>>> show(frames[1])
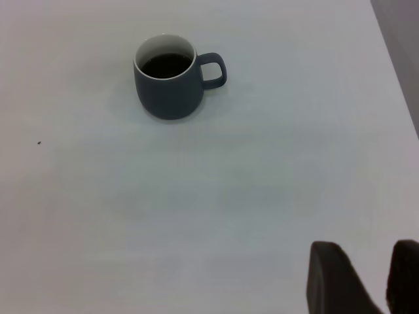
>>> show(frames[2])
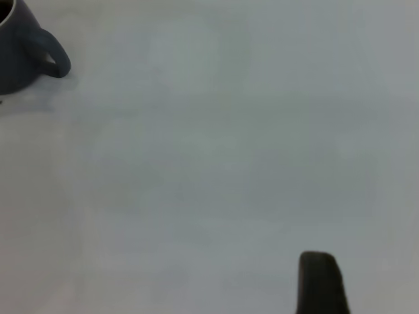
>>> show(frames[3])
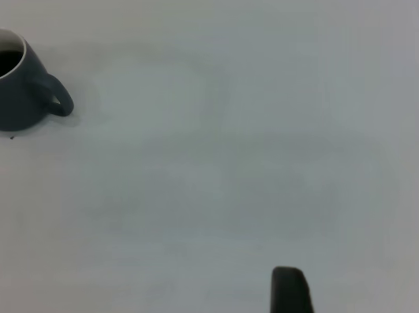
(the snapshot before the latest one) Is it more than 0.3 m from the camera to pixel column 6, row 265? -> yes
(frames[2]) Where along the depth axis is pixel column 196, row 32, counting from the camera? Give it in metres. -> 0.604 m, roughly.
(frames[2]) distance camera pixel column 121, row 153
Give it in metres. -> 0.537 m from the camera.
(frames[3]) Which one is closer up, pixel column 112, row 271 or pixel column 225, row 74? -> pixel column 112, row 271
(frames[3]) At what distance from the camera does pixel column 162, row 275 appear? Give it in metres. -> 0.478 m.
